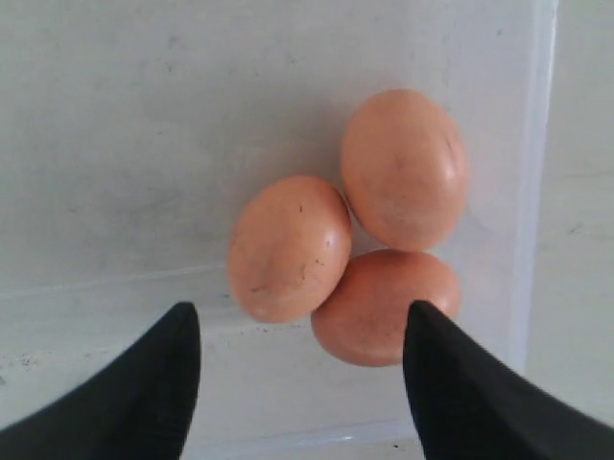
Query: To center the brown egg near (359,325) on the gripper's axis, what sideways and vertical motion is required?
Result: 2.0 centimeters to the right, 2.3 centimeters down
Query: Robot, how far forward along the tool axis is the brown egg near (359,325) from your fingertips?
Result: ~3.8 centimeters
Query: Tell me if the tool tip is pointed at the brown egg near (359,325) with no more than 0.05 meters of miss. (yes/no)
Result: yes
